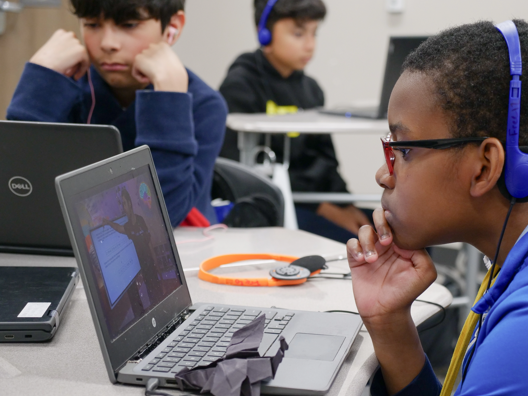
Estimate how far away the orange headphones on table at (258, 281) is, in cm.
114.7
